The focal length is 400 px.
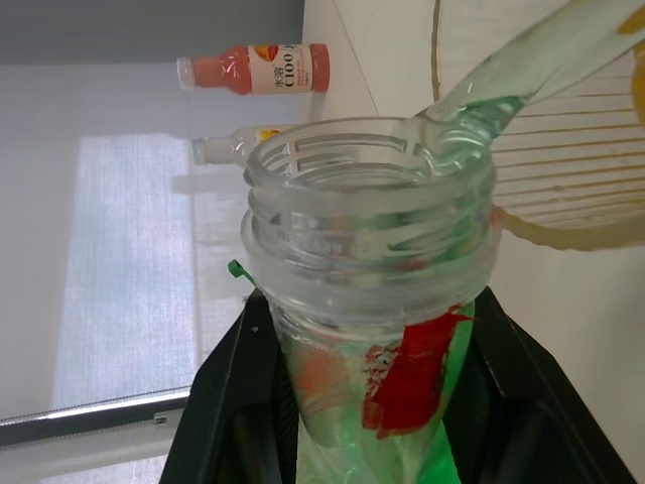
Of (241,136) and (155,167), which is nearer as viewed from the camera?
(241,136)

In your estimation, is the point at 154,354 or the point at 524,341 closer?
the point at 524,341

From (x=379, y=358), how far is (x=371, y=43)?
38.0cm

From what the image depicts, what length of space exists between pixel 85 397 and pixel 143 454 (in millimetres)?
147

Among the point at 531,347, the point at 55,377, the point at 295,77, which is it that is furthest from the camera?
the point at 55,377

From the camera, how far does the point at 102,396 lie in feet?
2.280

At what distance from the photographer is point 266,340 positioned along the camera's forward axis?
0.066 m

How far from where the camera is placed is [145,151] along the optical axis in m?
0.884

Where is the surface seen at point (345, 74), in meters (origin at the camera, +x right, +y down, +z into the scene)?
(0.029, -0.197, 0.463)

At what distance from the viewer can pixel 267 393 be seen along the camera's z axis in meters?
0.059

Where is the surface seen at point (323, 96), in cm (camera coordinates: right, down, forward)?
(0.3, -21.4, 58.0)

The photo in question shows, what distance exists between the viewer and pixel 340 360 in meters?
0.058

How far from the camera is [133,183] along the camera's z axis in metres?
0.861

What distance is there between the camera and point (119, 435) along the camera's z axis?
66.9 centimetres

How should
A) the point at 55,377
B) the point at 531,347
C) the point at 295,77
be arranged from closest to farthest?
the point at 531,347 → the point at 295,77 → the point at 55,377

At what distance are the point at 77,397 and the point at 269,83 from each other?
0.625m

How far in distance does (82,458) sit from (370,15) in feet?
2.536

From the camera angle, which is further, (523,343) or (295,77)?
(295,77)

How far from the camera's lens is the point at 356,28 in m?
0.410

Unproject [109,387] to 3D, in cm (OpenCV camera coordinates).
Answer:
(-37.8, 26.0, 70.3)

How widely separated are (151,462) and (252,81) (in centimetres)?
62.1

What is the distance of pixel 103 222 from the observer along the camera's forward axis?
0.823 metres

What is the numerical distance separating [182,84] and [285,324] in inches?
21.26
